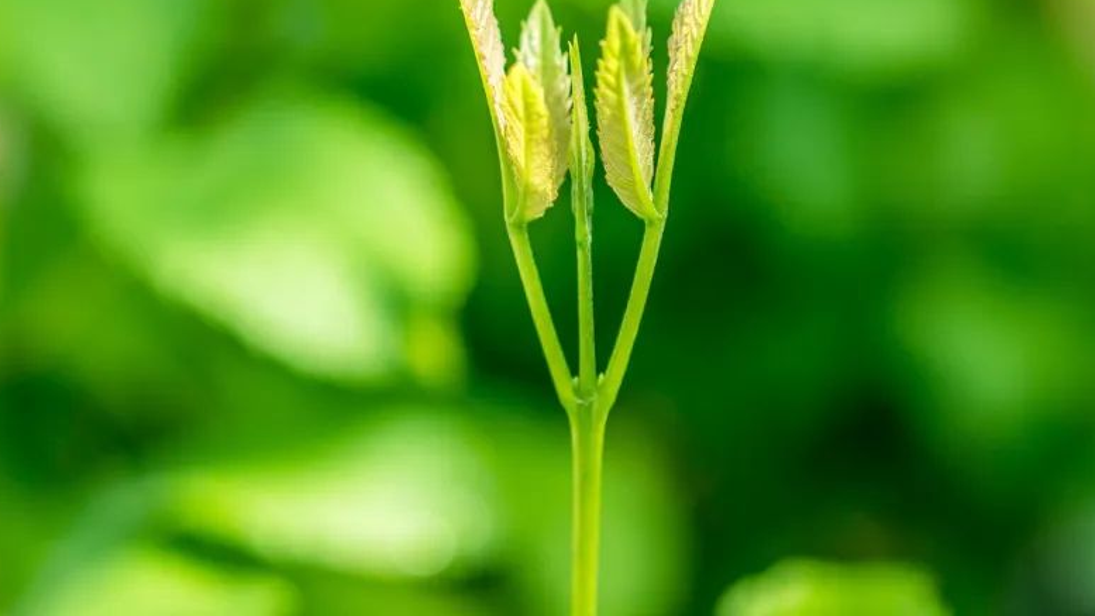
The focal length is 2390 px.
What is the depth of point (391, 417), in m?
0.28
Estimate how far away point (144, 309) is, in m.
0.32
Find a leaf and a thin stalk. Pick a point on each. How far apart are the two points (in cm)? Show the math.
Leaf: pixel (295, 233), depth ≈ 26.8 cm
Thin stalk: pixel (585, 296), depth ≈ 15.2 cm
Offset in the image plane ≈ 3.2 cm
Depth offset = 26.8 − 15.2 = 11.6 cm
Total distance = √(offset in the image plane² + depth offset²) = √(3.2² + 11.6²) = 12.0 cm
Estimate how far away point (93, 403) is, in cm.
32.3
